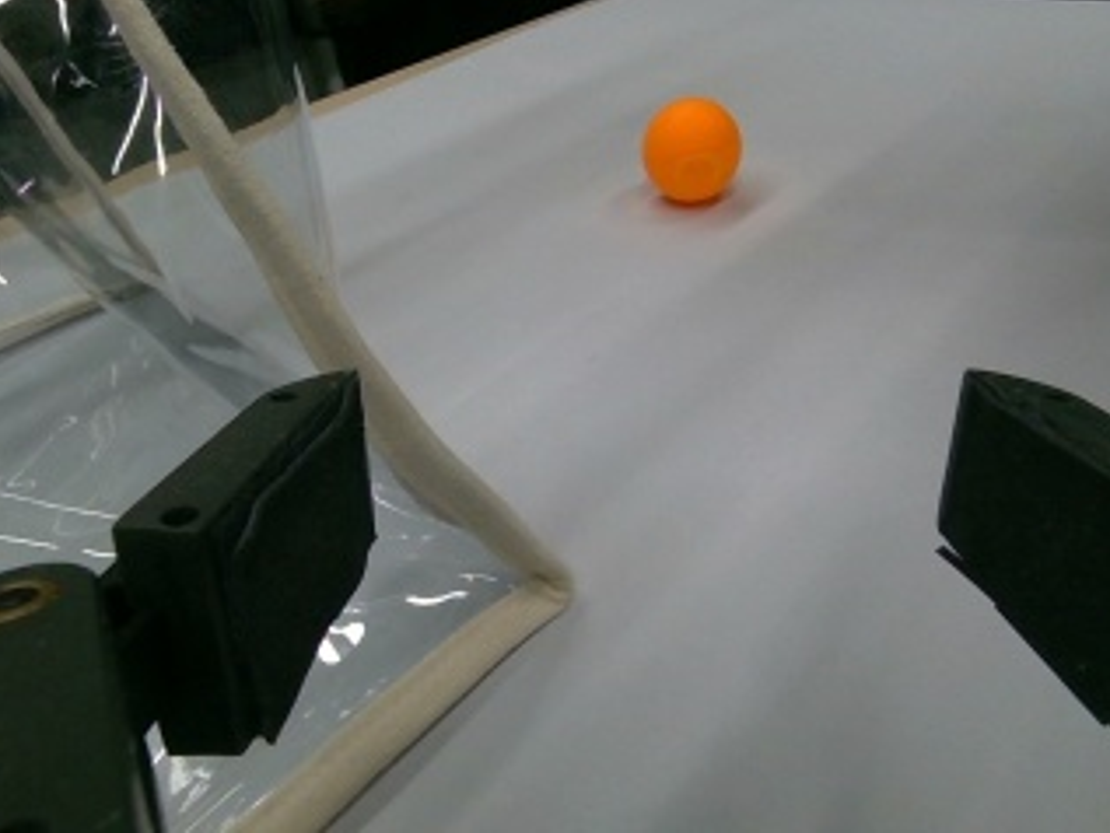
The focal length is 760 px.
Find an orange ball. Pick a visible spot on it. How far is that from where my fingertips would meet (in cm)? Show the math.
Where the fingertips would meet: at (673, 426), depth: about 11.2 cm
Orange ball: at (691, 141), depth: about 29.7 cm
Ahead = object depth - fingertip depth = 29.7 - 11.2 = 18.5 cm
Right of the fingertips: about 2.4 cm
Down from the fingertips: about -10.8 cm
Total distance = sqrt(ahead^2 + right^2 + down^2) = sqrt(18.5^2 + 2.4^2 + (-10.8)^2) = 21.6 cm
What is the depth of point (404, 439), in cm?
13.7
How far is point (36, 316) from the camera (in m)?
0.289
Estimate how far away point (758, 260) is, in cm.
28.6
